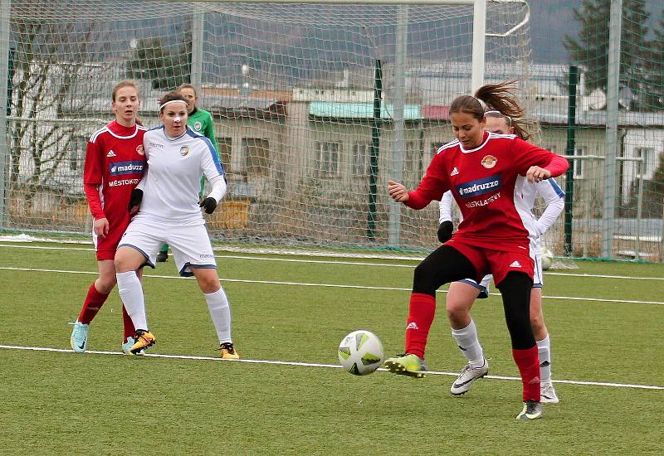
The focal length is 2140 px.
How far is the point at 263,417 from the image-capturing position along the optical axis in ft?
30.5

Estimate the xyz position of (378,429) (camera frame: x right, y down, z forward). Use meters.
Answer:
(0.20, 0.85, 8.96)

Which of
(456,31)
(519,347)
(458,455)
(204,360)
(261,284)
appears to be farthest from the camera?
(456,31)

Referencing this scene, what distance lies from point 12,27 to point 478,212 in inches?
821

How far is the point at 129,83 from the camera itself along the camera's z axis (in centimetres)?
1320

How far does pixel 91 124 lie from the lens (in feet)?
97.8

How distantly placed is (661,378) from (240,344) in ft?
9.83

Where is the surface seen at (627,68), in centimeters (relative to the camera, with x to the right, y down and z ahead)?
(437, -236, 3155)

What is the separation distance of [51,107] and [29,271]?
9.20m

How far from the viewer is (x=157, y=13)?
28562 millimetres

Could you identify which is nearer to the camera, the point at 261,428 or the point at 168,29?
the point at 261,428

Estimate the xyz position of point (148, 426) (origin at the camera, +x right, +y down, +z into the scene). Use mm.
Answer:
(-756, 818, 8789)

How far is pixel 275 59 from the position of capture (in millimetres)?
29094

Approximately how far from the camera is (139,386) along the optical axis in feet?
34.6

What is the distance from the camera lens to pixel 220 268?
77.3 feet

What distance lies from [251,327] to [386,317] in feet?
5.88

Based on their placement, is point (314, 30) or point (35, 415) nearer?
point (35, 415)

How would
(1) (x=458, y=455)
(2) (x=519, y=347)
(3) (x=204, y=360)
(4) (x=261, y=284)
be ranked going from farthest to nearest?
(4) (x=261, y=284) → (3) (x=204, y=360) → (2) (x=519, y=347) → (1) (x=458, y=455)

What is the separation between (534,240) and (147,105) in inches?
743

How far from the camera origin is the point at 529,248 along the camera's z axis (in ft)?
34.4

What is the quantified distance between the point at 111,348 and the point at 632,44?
19.7 m

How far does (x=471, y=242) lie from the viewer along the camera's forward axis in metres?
10.1

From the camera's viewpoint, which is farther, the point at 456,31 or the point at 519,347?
the point at 456,31
